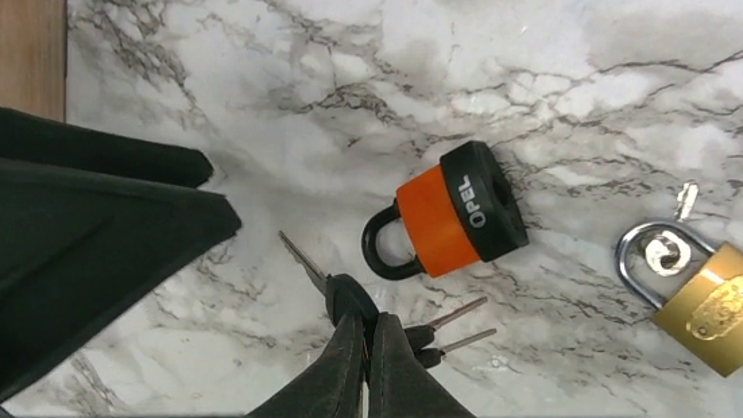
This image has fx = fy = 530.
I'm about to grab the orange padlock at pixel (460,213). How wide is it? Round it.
Approx. 0.04 meters
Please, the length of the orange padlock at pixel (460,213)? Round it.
Approx. 0.07 meters
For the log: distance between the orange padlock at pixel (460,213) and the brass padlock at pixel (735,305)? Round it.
Approx. 0.10 meters
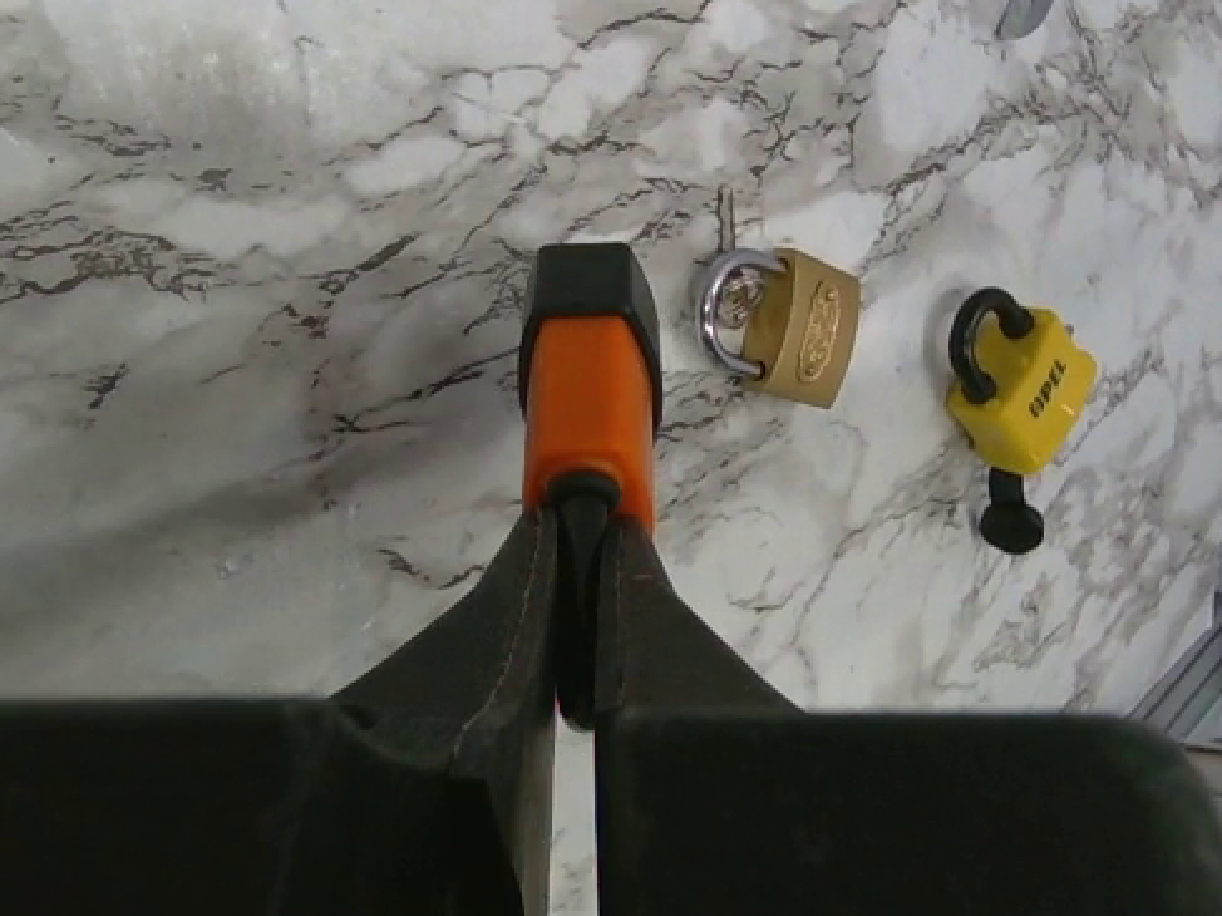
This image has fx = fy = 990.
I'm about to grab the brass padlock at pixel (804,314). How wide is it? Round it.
Approx. 0.04 meters
